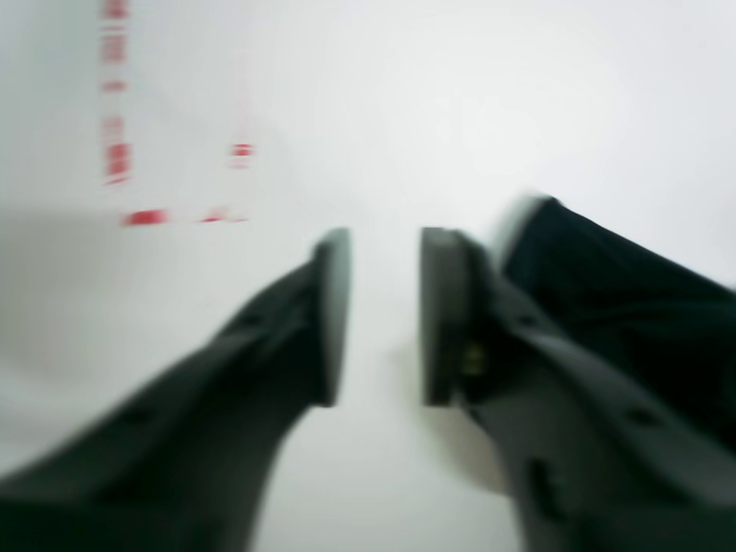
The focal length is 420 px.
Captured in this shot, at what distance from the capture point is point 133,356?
257mm

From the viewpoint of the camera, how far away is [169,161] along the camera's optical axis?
10.16 inches

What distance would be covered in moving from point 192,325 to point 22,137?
16.5 cm

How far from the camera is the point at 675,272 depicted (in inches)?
8.00

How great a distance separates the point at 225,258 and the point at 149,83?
11.8 cm

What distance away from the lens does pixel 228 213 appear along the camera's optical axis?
0.822ft

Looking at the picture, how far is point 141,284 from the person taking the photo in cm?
25.8

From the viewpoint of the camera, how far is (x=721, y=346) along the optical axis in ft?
0.623

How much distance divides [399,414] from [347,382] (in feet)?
0.112

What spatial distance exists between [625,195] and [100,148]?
0.307m

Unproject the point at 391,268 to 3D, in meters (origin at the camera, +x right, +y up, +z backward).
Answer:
(0.014, 0.004, -0.233)

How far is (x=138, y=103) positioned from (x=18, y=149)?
86mm

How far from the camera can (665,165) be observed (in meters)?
0.208

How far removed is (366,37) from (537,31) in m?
0.094

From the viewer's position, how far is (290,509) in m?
0.241

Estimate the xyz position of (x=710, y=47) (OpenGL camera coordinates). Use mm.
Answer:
(179, 120, -204)

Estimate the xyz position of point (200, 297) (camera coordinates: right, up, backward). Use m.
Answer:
(-0.098, -0.013, -0.252)

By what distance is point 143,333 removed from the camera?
256 mm
